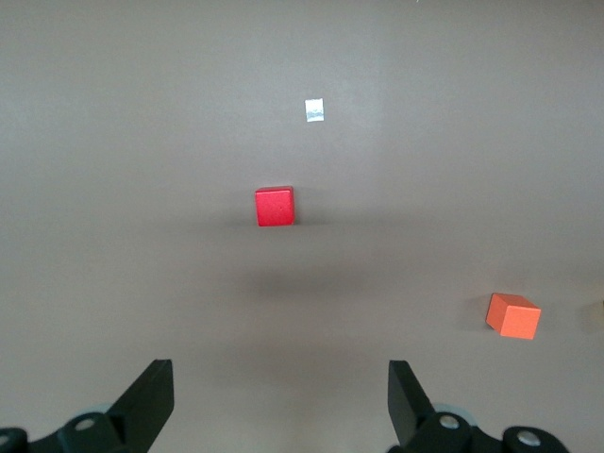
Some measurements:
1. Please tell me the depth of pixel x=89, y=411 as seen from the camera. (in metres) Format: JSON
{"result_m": 0.625}
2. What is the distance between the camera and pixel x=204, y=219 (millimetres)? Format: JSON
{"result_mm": 549}
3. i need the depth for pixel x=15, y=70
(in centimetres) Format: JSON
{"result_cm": 50.6}
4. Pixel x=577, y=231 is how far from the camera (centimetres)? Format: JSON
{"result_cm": 54.5}
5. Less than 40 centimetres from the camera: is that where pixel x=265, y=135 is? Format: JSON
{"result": false}
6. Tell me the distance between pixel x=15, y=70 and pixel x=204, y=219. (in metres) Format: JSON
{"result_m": 0.329}
